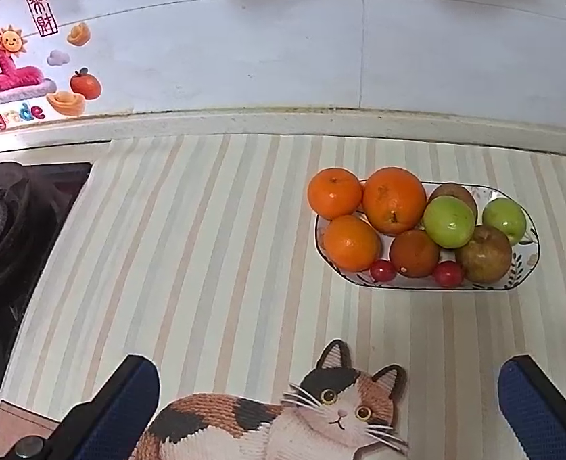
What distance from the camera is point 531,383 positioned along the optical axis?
85mm

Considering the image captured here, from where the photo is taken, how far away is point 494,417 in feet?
1.153

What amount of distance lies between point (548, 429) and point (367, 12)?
50.1 centimetres

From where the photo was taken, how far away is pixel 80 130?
672mm

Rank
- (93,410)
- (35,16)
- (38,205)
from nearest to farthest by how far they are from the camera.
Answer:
(93,410), (35,16), (38,205)

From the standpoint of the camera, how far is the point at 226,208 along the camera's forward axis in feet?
1.827

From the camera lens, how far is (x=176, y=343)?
447 millimetres

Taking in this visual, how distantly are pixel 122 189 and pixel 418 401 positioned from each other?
1.648ft

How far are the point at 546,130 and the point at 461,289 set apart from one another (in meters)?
0.320

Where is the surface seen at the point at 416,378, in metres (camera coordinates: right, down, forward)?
(0.135, 0.153, 0.391)

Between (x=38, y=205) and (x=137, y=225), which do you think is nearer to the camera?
(x=137, y=225)

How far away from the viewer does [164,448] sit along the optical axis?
0.375m

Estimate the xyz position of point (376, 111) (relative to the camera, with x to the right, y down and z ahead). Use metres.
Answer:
(0.134, -0.174, 0.581)

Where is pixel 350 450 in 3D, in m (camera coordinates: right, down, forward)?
(0.061, 0.213, 0.357)

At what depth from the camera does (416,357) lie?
0.405 meters

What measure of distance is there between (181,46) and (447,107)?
1.291 ft

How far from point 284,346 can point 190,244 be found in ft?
0.612

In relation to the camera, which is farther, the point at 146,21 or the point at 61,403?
the point at 146,21

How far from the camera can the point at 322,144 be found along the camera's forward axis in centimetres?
61.0

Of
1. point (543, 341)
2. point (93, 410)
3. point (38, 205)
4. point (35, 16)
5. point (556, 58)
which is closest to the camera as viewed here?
point (93, 410)

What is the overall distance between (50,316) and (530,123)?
2.445ft

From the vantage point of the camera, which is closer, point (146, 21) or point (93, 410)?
point (93, 410)

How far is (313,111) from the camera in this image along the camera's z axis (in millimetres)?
595
